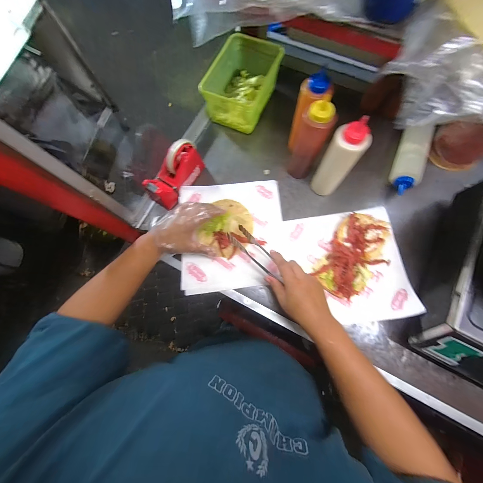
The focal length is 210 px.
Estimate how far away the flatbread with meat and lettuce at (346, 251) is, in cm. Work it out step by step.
Opposite edges: (378, 219), (333, 296)
True size ~ 20.2 cm
Size in the image = sqrt((378 - 333)**2 + (296 - 219)**2) = 89 px
Depth = focal length * true size / size in the image = 210 * 20.2 / 89 = 47.7 cm
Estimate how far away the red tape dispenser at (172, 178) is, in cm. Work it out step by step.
Opposite edges: (195, 146), (153, 199)
True size ~ 16.6 cm
Size in the image = sqrt((195 - 153)**2 + (199 - 146)**2) = 68 px
Depth = focal length * true size / size in the image = 210 * 16.6 / 68 = 51.3 cm
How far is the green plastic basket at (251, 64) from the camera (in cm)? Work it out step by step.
Opposite edges: (260, 39), (218, 124)
True size ~ 26.2 cm
Size in the image = sqrt((260 - 218)**2 + (124 - 39)**2) = 95 px
Depth = focal length * true size / size in the image = 210 * 26.2 / 95 = 57.9 cm
